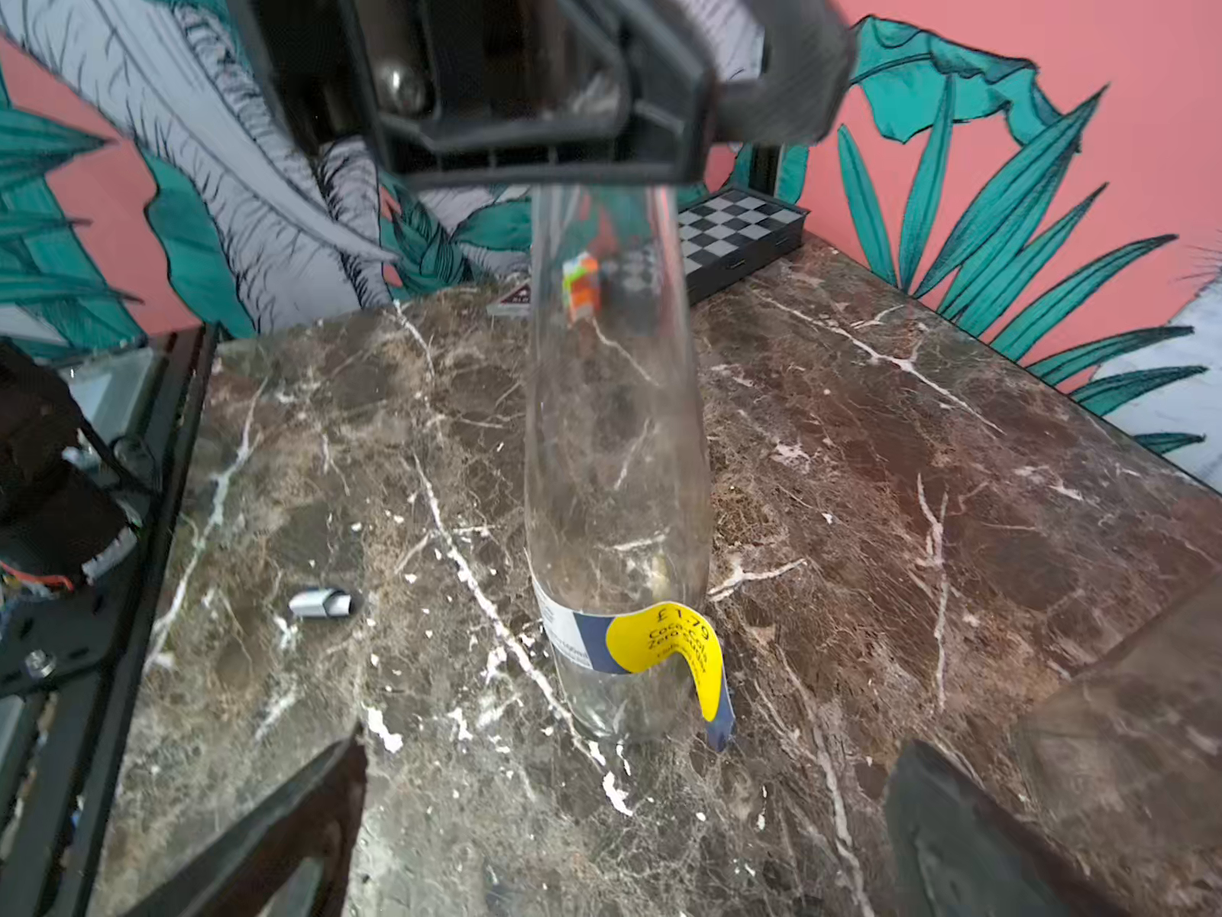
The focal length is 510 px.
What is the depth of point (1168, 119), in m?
0.356
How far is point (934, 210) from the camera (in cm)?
53.0
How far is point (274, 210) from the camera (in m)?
0.547
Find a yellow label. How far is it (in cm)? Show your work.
Position in the image: (667, 628)
Edges: (621, 616), (722, 678)
Apparent size = √((722 - 621)² + (678 - 616)²) = 119 px
Actual size ≈ 4.0 cm
Distance from the camera = focal length × actual size / apparent size = 510 × 4.0 / 119 = 17.1 cm
